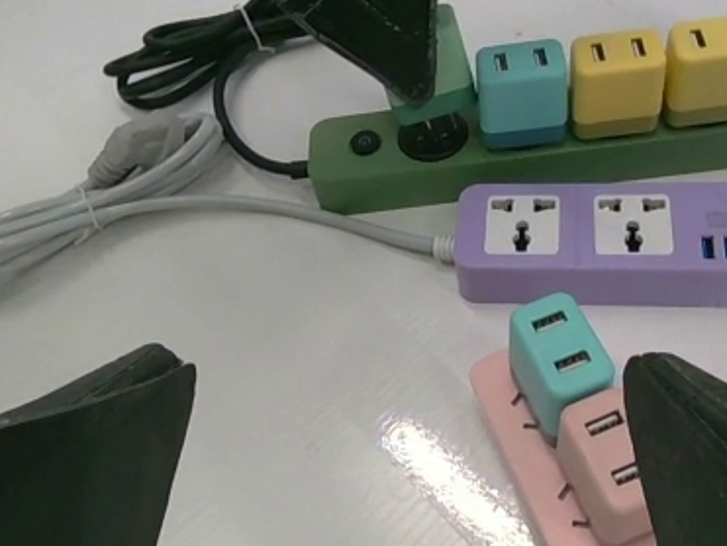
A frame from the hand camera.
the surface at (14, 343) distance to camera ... 16 inches
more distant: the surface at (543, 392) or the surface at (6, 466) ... the surface at (543, 392)
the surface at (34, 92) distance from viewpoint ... 21 inches
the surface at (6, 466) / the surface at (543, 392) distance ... 8 inches
